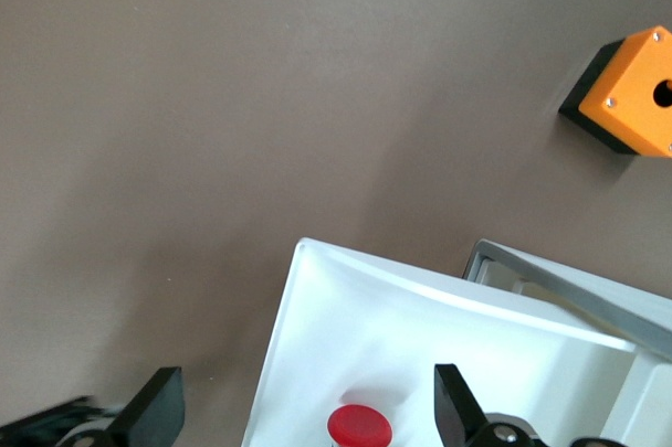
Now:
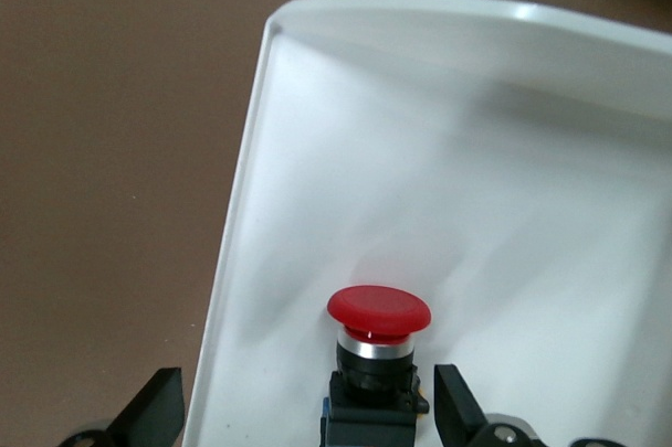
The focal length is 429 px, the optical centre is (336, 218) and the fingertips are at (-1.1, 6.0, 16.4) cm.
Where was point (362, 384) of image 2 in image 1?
out of view
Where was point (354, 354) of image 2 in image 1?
out of view
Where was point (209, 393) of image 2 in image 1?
out of view
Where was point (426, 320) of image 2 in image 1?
[387, 441]
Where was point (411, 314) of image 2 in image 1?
[380, 437]
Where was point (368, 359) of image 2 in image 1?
out of view
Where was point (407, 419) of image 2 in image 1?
out of view
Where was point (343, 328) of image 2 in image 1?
[336, 443]
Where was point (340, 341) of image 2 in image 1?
out of view
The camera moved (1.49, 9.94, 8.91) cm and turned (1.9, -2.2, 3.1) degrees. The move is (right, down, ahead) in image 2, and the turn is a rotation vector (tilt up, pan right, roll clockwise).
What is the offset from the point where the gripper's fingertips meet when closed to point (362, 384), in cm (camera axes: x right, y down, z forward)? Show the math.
Match in image 1: out of view, so can't triangulate
Estimated depth ≈ 15.3 cm
Right of the camera = (x - centre x) · depth / focal length = (362 - 336) · 15.3 / 429 = 0.9 cm
Down from the camera = (y - centre y) · depth / focal length = (384 - 218) · 15.3 / 429 = 5.9 cm
From the fingertips = (right, down, depth) - fingertips = (0.9, 5.9, 15.3) - (-1.1, 6.0, 16.4) = (2.0, -0.1, -1.1) cm
Would the fingertips close on that exact spot? maybe
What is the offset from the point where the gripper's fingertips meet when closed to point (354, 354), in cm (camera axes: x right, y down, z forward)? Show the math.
Match in image 1: out of view, so can't triangulate
Estimated depth ≈ 15.2 cm
Right of the camera = (x - centre x) · depth / focal length = (354 - 336) · 15.2 / 429 = 0.6 cm
Down from the camera = (y - centre y) · depth / focal length = (354 - 218) · 15.2 / 429 = 4.8 cm
From the fingertips = (right, down, depth) - fingertips = (0.6, 4.8, 15.2) - (-1.1, 6.0, 16.4) = (1.7, -1.2, -1.2) cm
Would the fingertips close on that exact spot? maybe
